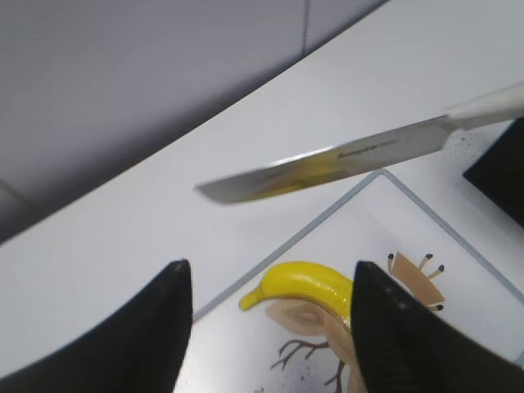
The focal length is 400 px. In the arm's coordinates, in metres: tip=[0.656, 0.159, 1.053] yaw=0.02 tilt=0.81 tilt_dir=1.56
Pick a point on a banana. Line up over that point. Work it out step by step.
Banana: pixel (312, 282)
Where the gripper would land: (256, 352)
Error right in the picture ≈ 0.048 m
Error up in the picture ≈ 0.057 m
Picture right, in the arm's axes = (cos(yaw), sin(yaw)) = (cos(0.02), sin(0.02)) = (1.000, 0.020)
Picture up, in the arm's axes = (-sin(yaw), cos(yaw)) = (-0.020, 1.000)
Move = error right * picture right + error up * picture up = 0.048 * (1.000, 0.020) + 0.057 * (-0.020, 1.000) = (0.047, 0.058) m
New position = tip + move = (0.656, 0.159) + (0.047, 0.058) = (0.703, 0.217) m
Distance to move = sqrt(0.047^2 + 0.058^2) = 0.075 m
Already lined up (within 0.02 m)? 0.075 >= 0.02, so no
